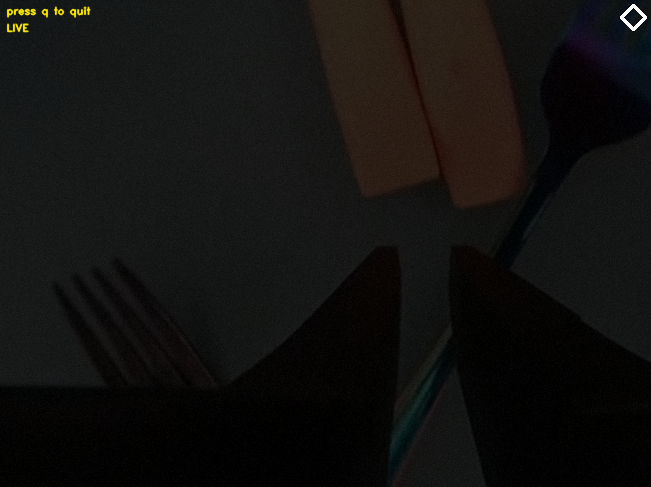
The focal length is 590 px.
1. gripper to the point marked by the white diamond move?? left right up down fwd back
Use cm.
4.9 centimeters right, 4.2 centimeters up, 3.7 centimeters forward.
